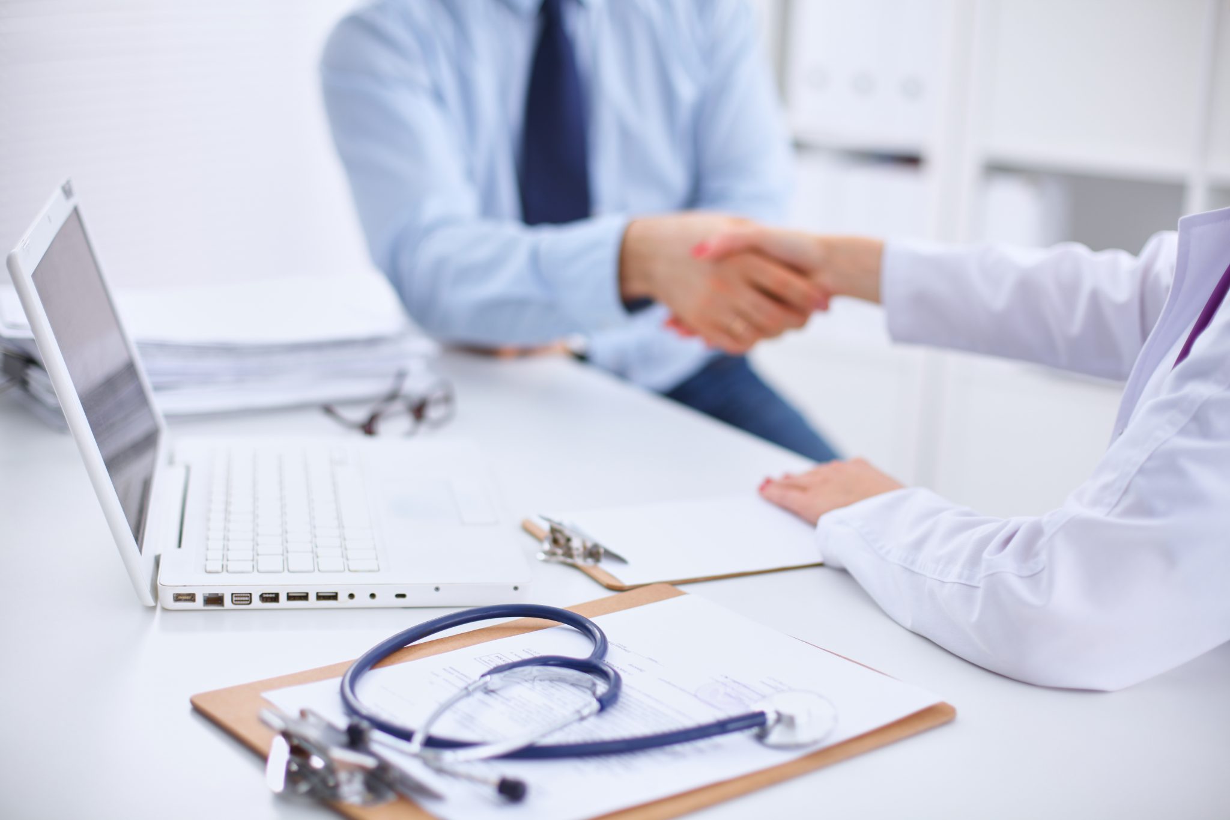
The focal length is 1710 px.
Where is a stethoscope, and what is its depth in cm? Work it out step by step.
Position in the image: (573, 670)
Edge pixels: (341, 689), (835, 722)
Apparent size = √((835 - 341)² + (722 - 689)²) = 495 px
Physical size ≈ 26.6 cm
Depth = focal length × physical size / apparent size = 1710 × 26.6 / 495 = 91.9 cm
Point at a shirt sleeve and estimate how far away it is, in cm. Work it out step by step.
Position in the image: (447, 210)
Edge pixels: (326, 45), (560, 336)
Apparent size = √((560 - 326)² + (336 - 45)²) = 373 px
Physical size ≈ 38.5 cm
Depth = focal length × physical size / apparent size = 1710 × 38.5 / 373 = 176.5 cm
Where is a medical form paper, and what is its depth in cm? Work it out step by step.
Position in the image: (698, 537)
Edge pixels: (560, 518), (813, 540)
Apparent size = √((813 - 560)² + (540 - 518)²) = 254 px
Physical size ≈ 17.9 cm
Depth = focal length × physical size / apparent size = 1710 × 17.9 / 254 = 120.5 cm
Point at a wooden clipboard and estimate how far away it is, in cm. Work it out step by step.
Position in the image: (625, 588)
Edge pixels: (522, 526), (822, 566)
Apparent size = √((822 - 522)² + (566 - 526)²) = 303 px
Physical size ≈ 20.1 cm
Depth = focal length × physical size / apparent size = 1710 × 20.1 / 303 = 113.4 cm
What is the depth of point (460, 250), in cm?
170.5
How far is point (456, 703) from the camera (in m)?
0.923
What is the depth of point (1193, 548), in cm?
96.1
